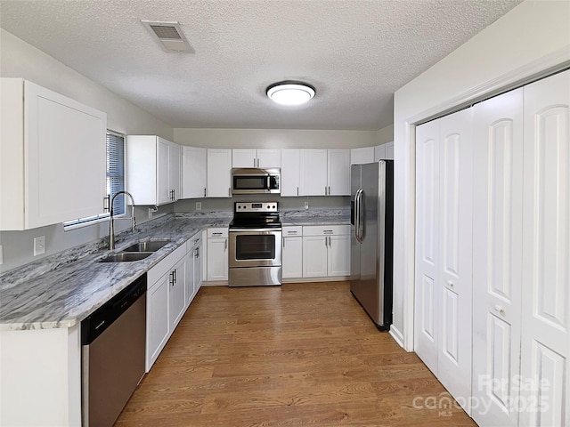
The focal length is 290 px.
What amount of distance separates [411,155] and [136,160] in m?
2.86

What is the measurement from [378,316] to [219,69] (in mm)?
2783

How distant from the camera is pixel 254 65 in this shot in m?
2.21

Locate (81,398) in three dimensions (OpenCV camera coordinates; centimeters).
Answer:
(-101, 91, 142)

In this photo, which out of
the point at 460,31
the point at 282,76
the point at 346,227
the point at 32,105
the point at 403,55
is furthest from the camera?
the point at 346,227

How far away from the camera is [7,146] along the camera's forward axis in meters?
1.39

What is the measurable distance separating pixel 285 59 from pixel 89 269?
81.9 inches

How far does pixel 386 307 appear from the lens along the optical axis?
300 cm

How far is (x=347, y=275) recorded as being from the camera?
4473mm

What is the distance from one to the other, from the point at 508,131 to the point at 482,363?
4.53ft

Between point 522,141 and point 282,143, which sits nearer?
point 522,141

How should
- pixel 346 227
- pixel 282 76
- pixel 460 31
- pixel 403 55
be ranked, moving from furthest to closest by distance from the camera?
1. pixel 346 227
2. pixel 282 76
3. pixel 403 55
4. pixel 460 31

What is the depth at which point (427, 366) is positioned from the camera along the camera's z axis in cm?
237

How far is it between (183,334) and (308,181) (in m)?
2.84

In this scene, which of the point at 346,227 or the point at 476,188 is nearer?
the point at 476,188

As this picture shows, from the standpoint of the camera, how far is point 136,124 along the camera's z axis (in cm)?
339

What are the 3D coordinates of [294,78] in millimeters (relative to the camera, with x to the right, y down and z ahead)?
(81, -1168, 2486)

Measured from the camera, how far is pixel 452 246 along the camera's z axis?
2035 mm

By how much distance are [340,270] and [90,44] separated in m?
3.88

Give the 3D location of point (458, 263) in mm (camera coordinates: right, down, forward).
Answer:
(1196, 347, 1982)

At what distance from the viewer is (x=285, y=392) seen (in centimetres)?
208

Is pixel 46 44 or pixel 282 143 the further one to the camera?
pixel 282 143

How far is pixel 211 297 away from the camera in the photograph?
3881 millimetres
